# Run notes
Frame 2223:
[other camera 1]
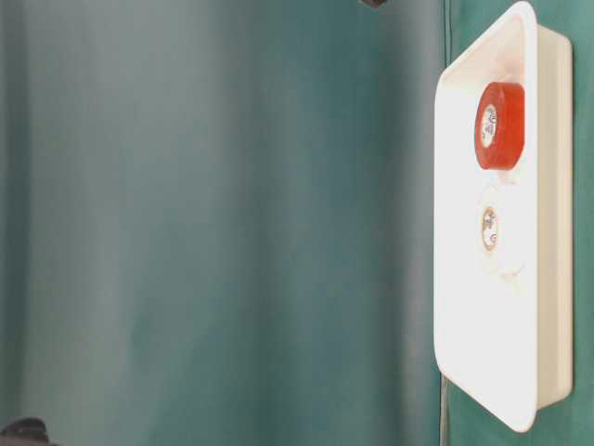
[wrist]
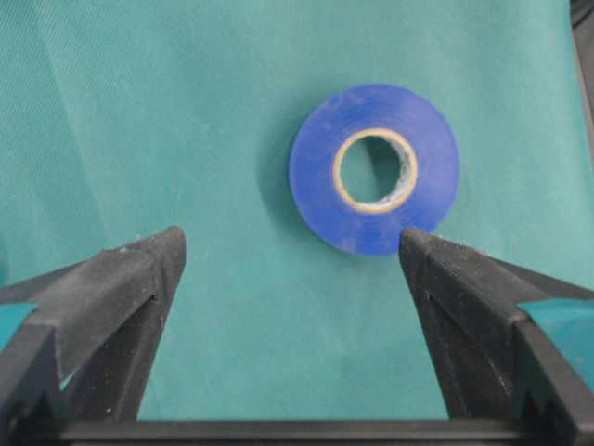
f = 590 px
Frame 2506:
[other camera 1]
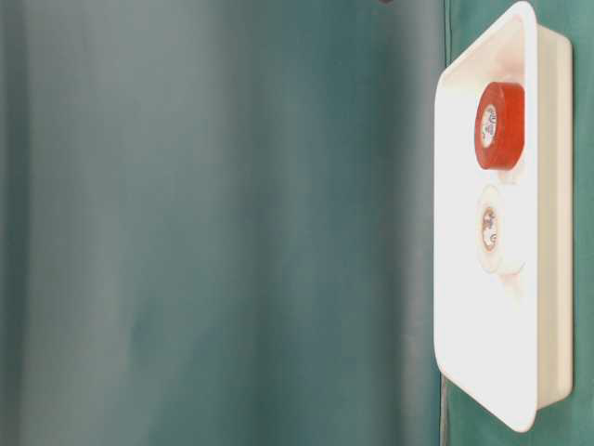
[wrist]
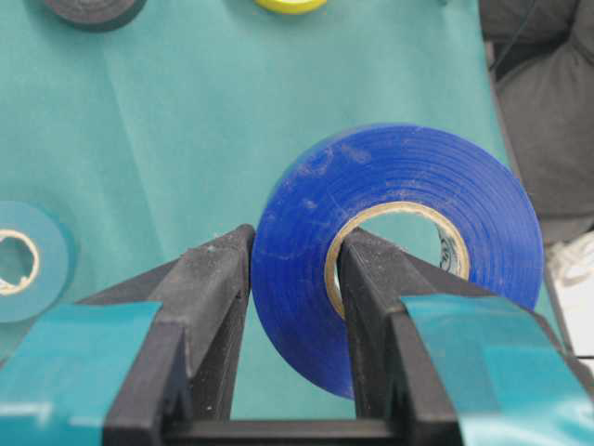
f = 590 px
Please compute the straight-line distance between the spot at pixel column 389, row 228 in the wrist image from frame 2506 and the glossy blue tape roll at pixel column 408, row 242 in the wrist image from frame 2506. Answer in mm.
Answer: I get 16 millimeters.
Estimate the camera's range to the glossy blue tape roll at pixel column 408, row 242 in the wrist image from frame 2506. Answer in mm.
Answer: Estimated at 386 millimeters.
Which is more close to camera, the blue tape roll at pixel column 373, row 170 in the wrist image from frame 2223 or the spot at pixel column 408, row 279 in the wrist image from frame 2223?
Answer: The spot at pixel column 408, row 279 in the wrist image from frame 2223 is nearer.
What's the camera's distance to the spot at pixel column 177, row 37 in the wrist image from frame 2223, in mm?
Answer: About 270 millimeters.
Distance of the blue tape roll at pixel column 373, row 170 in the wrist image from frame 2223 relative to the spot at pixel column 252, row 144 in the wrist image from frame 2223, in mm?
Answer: Looks like 58 millimeters.
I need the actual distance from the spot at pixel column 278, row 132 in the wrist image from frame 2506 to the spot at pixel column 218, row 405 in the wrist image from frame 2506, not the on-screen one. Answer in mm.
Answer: Straight line: 282 millimeters.
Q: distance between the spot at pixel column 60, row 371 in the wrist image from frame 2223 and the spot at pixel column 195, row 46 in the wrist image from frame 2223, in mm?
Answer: My estimate is 201 millimeters.
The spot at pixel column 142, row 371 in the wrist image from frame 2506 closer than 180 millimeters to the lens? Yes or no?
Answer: yes
